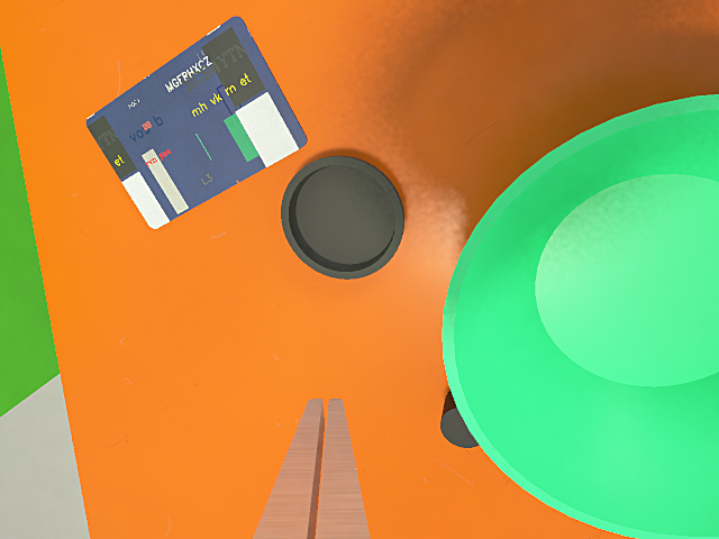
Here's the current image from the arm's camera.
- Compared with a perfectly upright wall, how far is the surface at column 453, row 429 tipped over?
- 90°
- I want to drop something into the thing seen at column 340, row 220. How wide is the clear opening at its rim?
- 1.7 inches
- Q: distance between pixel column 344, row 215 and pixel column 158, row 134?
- 3.3 inches
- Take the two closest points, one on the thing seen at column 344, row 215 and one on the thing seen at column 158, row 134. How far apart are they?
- 0.3 inches
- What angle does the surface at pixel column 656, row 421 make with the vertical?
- 32°
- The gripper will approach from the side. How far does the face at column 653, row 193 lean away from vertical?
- 90°
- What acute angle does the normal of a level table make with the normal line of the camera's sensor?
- 25°
